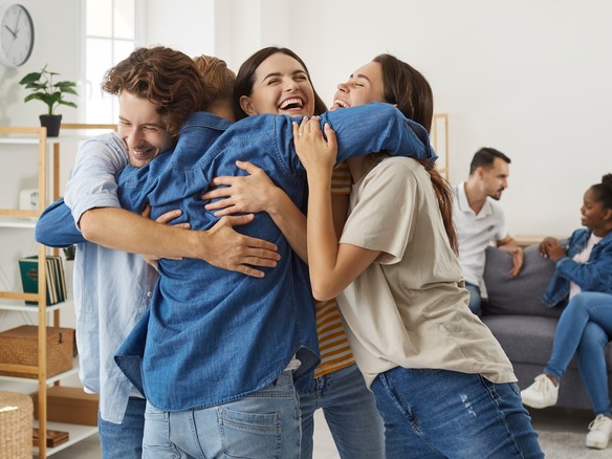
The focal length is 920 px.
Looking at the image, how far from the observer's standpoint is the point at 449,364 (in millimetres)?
1563

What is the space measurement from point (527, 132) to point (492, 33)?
2.34 ft

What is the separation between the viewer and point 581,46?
19.7ft

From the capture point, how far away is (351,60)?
6597mm

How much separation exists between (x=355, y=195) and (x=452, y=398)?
40 cm

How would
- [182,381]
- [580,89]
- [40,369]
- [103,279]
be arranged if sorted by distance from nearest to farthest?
[182,381] → [103,279] → [40,369] → [580,89]

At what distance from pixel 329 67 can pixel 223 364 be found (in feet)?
17.7

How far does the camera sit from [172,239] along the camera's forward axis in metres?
1.54

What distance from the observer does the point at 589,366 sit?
4329 millimetres

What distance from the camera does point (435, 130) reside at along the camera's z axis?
6240mm

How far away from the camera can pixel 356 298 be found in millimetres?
1635

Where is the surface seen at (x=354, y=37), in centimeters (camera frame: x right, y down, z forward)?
(35, -137, 658)

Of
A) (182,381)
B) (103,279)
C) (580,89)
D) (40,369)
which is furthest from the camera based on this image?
(580,89)

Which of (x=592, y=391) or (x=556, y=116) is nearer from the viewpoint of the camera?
(x=592, y=391)

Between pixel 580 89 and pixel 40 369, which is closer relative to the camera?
pixel 40 369

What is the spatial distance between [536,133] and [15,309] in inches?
143

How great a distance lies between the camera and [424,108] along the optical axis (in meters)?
1.81

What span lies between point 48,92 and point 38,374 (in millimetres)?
1357

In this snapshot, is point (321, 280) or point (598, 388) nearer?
point (321, 280)

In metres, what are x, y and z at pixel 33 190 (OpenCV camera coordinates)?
(-1.24, -0.18, 4.22)

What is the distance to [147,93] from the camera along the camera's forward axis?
1.55m

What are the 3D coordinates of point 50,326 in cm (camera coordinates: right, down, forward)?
(-124, 47, 449)

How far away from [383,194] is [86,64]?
13.1 ft
